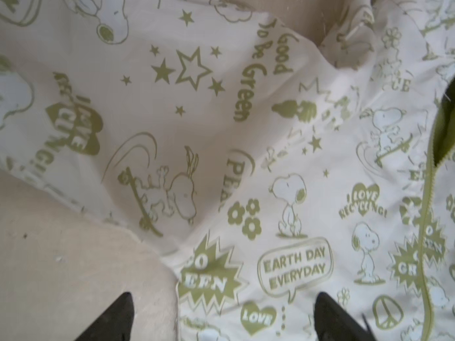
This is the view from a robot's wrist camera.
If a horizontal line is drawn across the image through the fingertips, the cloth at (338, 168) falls above it.
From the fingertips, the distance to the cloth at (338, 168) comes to 16 cm.
